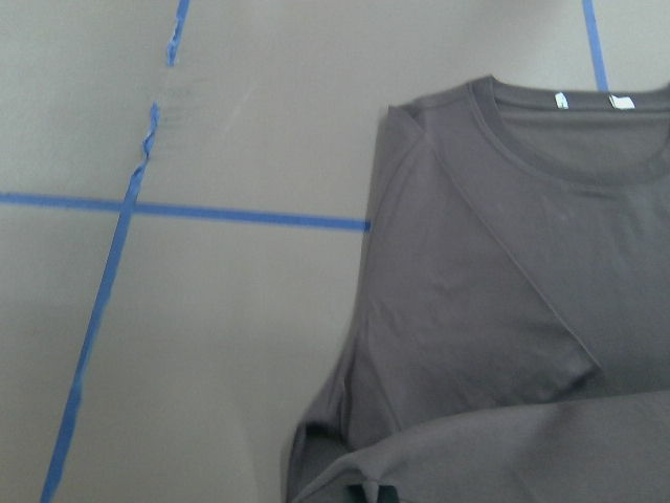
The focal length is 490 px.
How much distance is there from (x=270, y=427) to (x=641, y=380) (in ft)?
0.852

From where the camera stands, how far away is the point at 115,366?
1.129 ft

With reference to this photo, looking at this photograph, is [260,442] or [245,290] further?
[245,290]

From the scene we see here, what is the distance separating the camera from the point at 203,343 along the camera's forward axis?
13.80 inches

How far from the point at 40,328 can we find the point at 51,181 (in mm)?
125

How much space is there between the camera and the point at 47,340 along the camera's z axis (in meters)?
0.351

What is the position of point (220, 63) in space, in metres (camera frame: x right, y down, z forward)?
(-0.106, -0.177, 0.451)

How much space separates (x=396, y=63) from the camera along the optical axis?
45.1 cm

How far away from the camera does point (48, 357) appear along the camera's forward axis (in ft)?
1.136

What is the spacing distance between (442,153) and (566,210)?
110 mm

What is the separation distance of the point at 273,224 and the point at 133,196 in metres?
0.118

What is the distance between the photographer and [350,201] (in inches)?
15.55

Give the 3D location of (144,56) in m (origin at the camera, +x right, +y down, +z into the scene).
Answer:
(-0.178, -0.185, 0.454)

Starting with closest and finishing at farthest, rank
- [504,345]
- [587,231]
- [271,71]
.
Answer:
[504,345] < [587,231] < [271,71]

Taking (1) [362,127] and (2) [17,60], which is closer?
(1) [362,127]

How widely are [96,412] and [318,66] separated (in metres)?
0.339

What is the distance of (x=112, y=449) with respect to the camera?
1.060ft

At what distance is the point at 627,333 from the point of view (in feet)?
1.157

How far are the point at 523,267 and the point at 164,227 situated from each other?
28.1cm

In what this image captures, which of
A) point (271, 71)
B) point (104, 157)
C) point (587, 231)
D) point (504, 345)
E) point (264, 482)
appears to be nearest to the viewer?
point (264, 482)

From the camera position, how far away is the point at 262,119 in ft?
1.399

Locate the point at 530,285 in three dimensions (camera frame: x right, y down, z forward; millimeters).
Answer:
(147, 24, 367)

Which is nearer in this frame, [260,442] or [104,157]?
[260,442]
